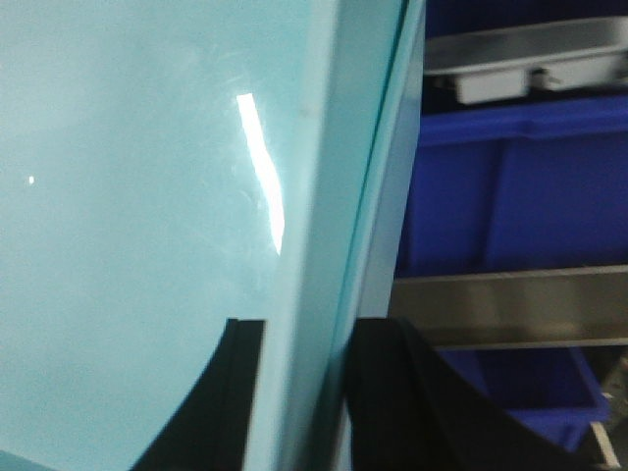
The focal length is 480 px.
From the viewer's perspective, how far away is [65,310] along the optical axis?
0.217 metres

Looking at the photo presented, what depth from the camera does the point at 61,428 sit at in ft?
0.707

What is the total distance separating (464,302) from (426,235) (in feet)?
0.256

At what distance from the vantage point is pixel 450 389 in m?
0.080

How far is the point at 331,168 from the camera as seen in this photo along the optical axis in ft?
0.296

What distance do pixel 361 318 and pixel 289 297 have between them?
3.8 centimetres

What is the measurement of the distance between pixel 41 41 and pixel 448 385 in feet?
0.723

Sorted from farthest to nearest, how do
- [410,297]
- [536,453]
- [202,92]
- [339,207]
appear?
[410,297] → [202,92] → [339,207] → [536,453]

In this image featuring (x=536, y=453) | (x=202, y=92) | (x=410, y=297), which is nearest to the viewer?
(x=536, y=453)

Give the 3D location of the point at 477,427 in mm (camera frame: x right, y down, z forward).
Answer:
(23, 30, 70)

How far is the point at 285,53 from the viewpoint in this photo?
186 mm

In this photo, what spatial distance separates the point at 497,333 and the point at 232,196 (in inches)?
14.29

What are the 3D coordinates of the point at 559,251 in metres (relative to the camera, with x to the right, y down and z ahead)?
(0.214, 0.028, 0.424)

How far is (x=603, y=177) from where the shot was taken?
1.218 feet

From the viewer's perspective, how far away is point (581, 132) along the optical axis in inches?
12.80

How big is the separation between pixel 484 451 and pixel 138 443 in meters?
0.181

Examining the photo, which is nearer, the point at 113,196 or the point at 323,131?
the point at 323,131

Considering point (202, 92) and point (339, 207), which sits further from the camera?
point (202, 92)

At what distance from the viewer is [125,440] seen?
0.207m

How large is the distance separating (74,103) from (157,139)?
42 mm

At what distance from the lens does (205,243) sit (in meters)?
0.200

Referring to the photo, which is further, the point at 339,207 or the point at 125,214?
the point at 125,214

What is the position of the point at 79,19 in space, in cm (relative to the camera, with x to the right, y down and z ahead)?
(-10.0, -8.6, 20.9)
